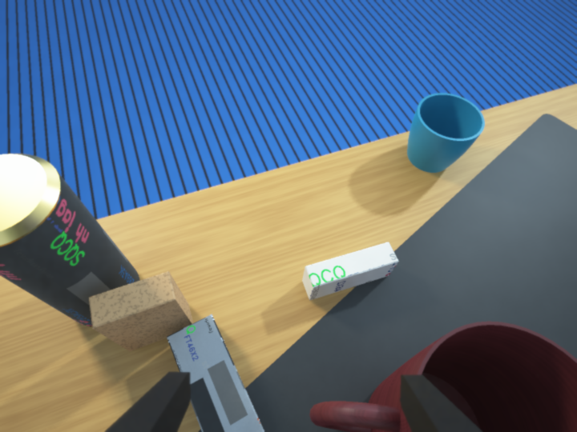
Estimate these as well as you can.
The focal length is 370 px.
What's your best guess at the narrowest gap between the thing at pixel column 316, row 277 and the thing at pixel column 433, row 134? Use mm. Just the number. 101
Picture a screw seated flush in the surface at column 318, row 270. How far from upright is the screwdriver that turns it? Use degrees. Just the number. 0
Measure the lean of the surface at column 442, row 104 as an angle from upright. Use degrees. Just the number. 3
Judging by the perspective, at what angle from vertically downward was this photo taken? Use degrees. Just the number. 31
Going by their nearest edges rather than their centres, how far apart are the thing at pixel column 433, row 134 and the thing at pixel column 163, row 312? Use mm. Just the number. 235
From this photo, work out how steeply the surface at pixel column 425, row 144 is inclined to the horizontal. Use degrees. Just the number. 85
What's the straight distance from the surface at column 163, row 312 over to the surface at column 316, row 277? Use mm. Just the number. 105
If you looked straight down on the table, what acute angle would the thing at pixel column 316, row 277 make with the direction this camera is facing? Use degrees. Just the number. 68
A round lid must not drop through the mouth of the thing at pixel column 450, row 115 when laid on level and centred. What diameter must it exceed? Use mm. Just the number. 54
